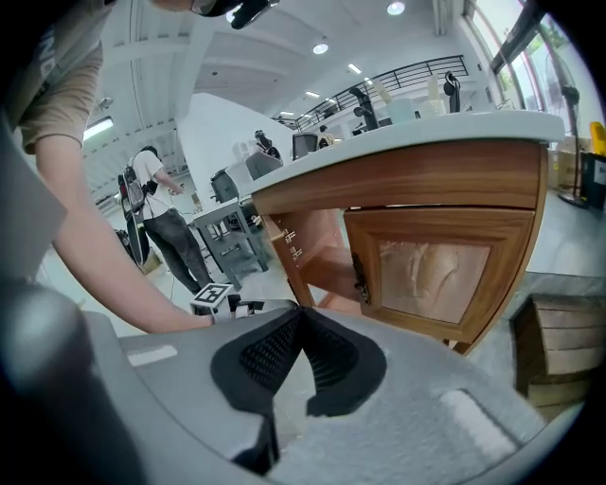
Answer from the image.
Q1. From where the camera sits, does pixel column 240, row 136 lie nearer than pixel column 424, row 166?
A1. no

Q2. From where the camera sits, does pixel column 309, row 180 lie nearer than pixel column 190, row 261?
A2. yes

Q3. From where the camera sits, does pixel column 201, row 273 lie nearer than pixel column 245, row 170?
A3. yes

Q4. Tell me the distance from the viewpoint to pixel column 230, row 144. Answer in cm. Just the number.
A4. 284.5

Q5. Say how far pixel column 245, row 170 is from pixel column 201, row 273. Answer in cm. Just the number.
A5. 117.1

Q6. Please compute the straight-line distance between pixel column 190, row 261 and pixel column 309, row 180. Answer in cm. Just the number.
A6. 131.3

Q7. Give the 3D distance separating pixel column 424, row 166 and pixel column 230, row 144. Answer in cm. Just the number.
A7. 396.8

